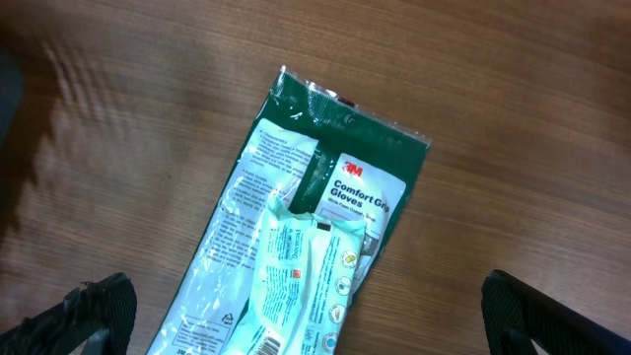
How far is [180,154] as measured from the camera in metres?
0.26

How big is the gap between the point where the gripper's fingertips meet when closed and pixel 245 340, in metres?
0.14

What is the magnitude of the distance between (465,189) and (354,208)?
0.10 meters

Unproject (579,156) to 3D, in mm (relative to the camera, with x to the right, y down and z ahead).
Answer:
(242, -21, 291)

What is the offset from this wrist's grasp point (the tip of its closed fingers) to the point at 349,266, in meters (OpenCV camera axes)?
(0.024, 0.029, 0.133)

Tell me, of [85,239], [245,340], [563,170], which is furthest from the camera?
[563,170]

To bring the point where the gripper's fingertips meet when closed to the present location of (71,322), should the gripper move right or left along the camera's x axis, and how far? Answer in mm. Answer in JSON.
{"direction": "left", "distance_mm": 48}

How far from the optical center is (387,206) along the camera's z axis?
0.26 m

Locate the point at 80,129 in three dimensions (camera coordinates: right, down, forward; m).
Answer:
(-0.191, -0.039, 0.256)

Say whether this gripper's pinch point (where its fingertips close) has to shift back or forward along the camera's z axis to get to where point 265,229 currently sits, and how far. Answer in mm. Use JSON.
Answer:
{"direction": "forward", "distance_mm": 128}

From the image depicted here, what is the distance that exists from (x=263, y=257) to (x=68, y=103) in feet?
0.67

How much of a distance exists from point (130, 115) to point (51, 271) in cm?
13.4

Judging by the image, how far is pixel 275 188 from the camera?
9.96 inches

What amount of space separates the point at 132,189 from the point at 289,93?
0.15 m

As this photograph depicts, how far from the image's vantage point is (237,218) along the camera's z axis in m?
0.25

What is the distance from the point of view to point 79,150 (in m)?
0.25

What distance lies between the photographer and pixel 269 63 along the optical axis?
0.28 metres

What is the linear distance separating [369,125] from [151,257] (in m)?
0.21

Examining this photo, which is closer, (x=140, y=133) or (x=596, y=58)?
(x=140, y=133)

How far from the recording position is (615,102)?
0.30 meters

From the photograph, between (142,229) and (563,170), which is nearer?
(142,229)

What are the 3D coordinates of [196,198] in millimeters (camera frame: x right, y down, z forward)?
(-97, 16, 258)

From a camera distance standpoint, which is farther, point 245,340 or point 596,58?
point 596,58

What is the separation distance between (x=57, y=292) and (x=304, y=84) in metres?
0.25

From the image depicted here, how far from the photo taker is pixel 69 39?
0.26 m

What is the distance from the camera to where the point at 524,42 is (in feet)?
0.98

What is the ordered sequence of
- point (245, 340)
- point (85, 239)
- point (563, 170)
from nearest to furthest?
point (245, 340) < point (85, 239) < point (563, 170)
